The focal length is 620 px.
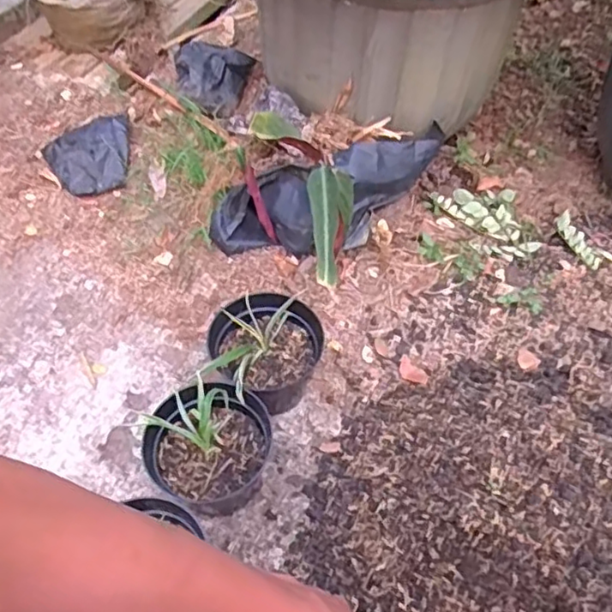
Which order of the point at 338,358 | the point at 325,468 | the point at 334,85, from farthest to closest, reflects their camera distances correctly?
the point at 334,85 > the point at 338,358 > the point at 325,468

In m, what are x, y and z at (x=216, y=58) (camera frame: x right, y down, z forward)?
(-0.154, -0.426, 1.067)

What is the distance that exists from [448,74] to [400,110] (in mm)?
79

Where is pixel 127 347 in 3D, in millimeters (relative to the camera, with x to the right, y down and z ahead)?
(-240, 56, 832)

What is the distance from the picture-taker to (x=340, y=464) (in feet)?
2.294

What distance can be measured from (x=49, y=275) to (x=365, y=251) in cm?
46.3

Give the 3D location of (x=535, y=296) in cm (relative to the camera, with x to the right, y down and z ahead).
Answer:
(30.9, -1.3, 83.7)

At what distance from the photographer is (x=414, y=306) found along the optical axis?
0.816m

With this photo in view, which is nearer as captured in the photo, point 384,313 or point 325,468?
point 325,468

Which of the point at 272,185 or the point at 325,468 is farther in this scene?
the point at 272,185

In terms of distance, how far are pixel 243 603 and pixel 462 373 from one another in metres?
0.507

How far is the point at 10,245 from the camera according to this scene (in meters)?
0.956

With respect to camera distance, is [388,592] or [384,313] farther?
[384,313]

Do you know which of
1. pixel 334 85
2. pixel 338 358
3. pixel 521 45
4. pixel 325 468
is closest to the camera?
pixel 325 468

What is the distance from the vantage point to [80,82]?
48.44 inches

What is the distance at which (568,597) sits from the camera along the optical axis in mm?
520

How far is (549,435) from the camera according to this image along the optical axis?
591 mm

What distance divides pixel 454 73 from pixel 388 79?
0.311ft

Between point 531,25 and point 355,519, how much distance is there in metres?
1.163

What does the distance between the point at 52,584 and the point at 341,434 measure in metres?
0.541

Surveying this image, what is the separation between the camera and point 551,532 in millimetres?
533

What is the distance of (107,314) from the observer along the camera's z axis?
0.864 m

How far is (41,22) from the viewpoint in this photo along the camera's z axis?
4.462 ft
